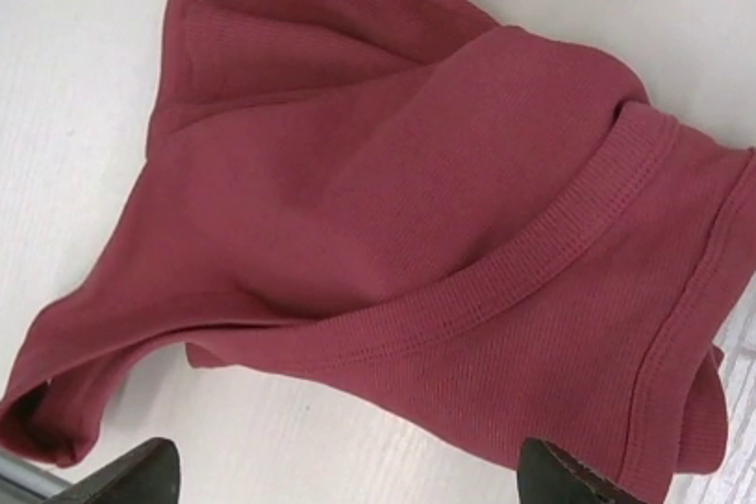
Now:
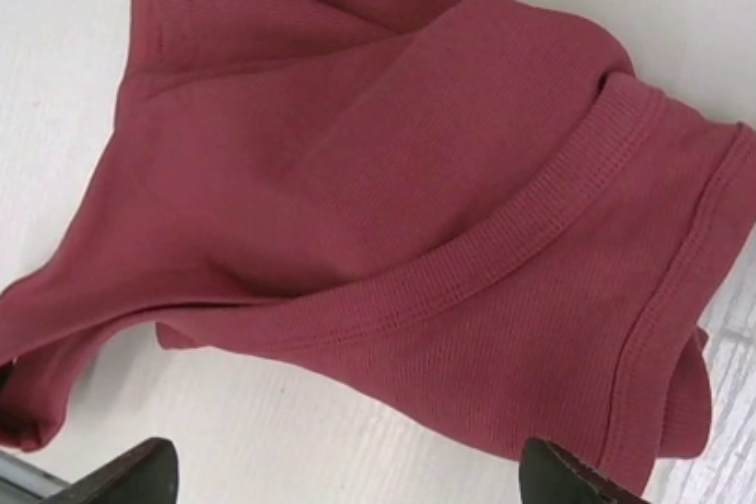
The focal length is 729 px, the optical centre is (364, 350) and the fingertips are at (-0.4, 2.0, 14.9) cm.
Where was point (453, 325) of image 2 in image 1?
[475, 345]
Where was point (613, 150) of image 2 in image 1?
[629, 176]
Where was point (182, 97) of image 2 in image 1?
[212, 126]
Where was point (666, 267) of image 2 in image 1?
[681, 289]
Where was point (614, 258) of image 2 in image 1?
[631, 280]
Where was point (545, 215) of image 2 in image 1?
[563, 239]
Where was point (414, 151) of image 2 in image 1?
[436, 177]
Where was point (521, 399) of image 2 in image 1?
[542, 417]
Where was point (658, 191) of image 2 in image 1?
[673, 215]
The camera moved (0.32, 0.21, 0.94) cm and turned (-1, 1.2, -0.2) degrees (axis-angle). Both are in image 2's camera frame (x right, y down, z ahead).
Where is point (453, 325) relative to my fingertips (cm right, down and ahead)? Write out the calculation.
Same point in image 1: (475, 345)
Lens distortion: small
Corrected for the turn = (475, 345) rotated by (1, -1.2, 0.2) degrees = (459, 333)
Shift in y = 333 - 325 = 8 px, too small to triangulate
Depth by eye ~ 23.5 cm
Right of the camera = (x - centre x) * depth / focal length = (453 - 364) * 23.5 / 729 = 2.9 cm
Down from the camera = (y - centre y) * depth / focal length = (325 - 350) * 23.5 / 729 = -0.8 cm
From the fingertips = (right, down, depth) - fingertips = (2.9, -0.8, 23.5) - (-0.4, 2.0, 14.9) = (3.3, -2.8, 8.6) cm
Would the fingertips close on that exact spot? no
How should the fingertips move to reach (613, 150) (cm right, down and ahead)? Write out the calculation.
Same point in image 1: (629, 176)
Lens distortion: small
Corrected for the turn = (629, 176) rotated by (1, -1.2, 0.2) degrees = (614, 165)
Shift in y = 165 - 150 = 15 px
Pixels from centre = 165 - 350 = -185 px
Depth = (focal length * move down - pixels from centre * move ahead) / shift = (729 * 0.21 - (-185) * 0.94) / 15 = (153.09 - (-173.9)) / 15 = 326.99 / 15 = 21.8 cm
Right of the camera = (x - centre x) * depth / focal length = (613 - 364) * 21.8 / 729 = 7.4 cm
Down from the camera = (y - centre y) * depth / focal length = (150 - 350) * 21.8 / 729 = -6.0 cm
From the fingertips = (right, down, depth) - fingertips = (7.4, -6.0, 21.8) - (-0.4, 2.0, 14.9) = (7.8, -8.0, 6.9) cm
Would the fingertips close on that exact spot? no
